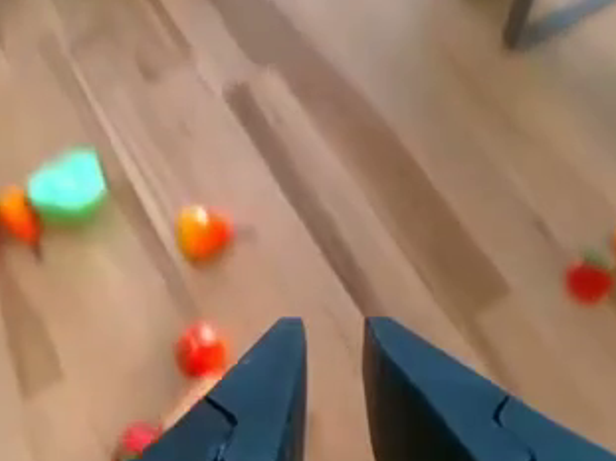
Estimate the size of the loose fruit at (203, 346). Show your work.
True size ≈ 3.3 cm
Edges: (203, 323), (203, 378)
Size in the image = 378 - 323 = 55 px
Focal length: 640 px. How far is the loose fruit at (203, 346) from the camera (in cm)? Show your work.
Depth = focal length · true size / size in the image = 640 · 3.3 / 55 = 38.4 cm
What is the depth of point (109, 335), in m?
0.412
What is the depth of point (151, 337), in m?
0.409
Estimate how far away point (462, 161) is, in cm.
42.9
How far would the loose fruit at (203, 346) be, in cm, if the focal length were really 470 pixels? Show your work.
Depth = focal length · true size / size in the image = 470 · 3.3 / 55 = 28.2 cm
